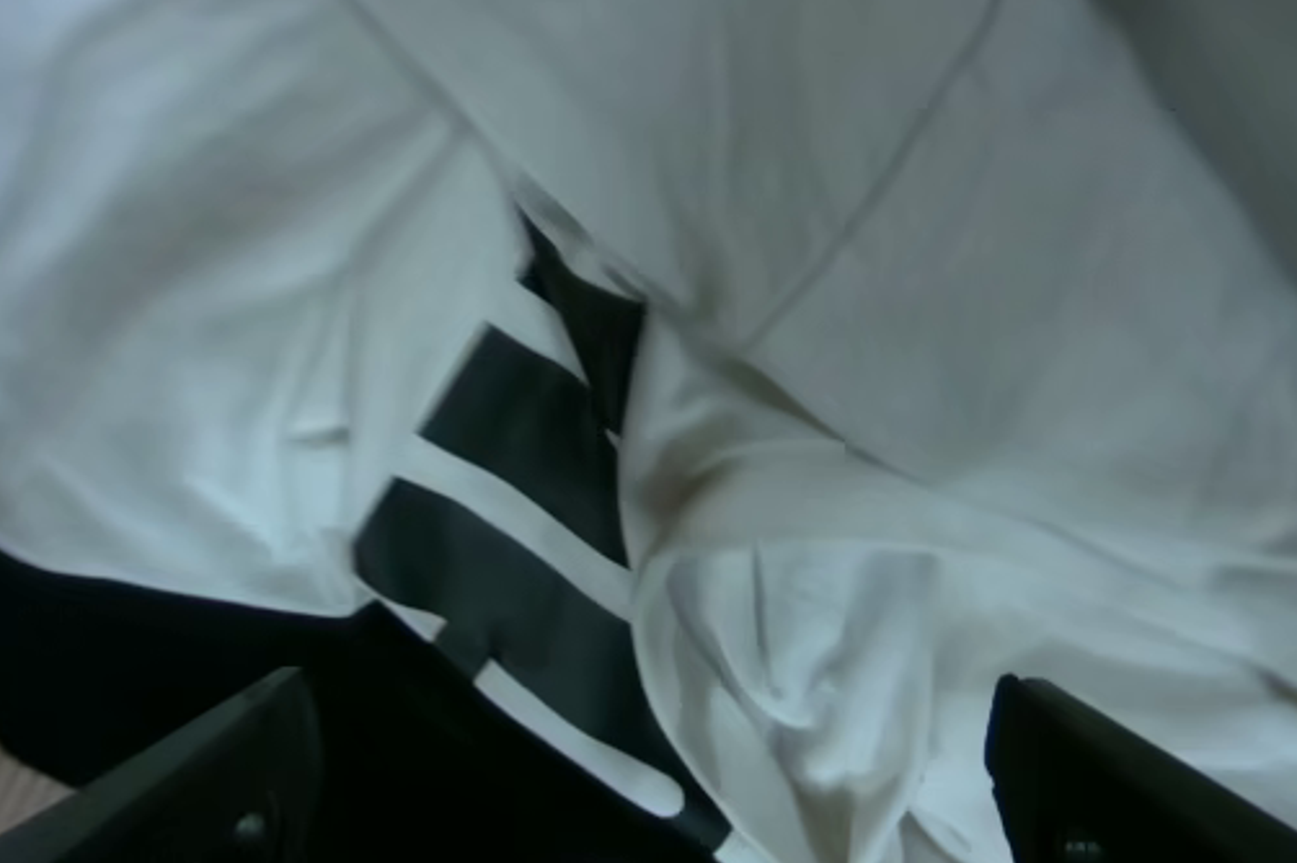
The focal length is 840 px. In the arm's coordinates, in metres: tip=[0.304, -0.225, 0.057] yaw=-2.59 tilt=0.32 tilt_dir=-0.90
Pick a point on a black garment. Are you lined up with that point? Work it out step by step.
Black garment: pixel (91, 662)
Spot straight below the gripper: (685, 562)
Offset right in the image ≈ -0.116 m
Offset up in the image ≈ -0.023 m
Image right, in the arm's axes = (cos(yaw), sin(yaw)) = (cos(-2.59), sin(-2.59)) = (-0.852, -0.524)
Image up, in the arm's axes = (-sin(yaw), cos(yaw)) = (0.524, -0.852)
Move = offset right · image right + offset up · image up = -0.116 · (-0.852, -0.524) + (-0.023) · (0.524, -0.852) = (0.087, 0.080) m
Goal = tip + move = (0.304, -0.225) + (0.087, 0.080) = (0.391, -0.145) m
Distance to move = √(0.087² + 0.080²) = 0.118 m
Lined up (within 0.02 m)? 0.118 ≥ 0.02, so no
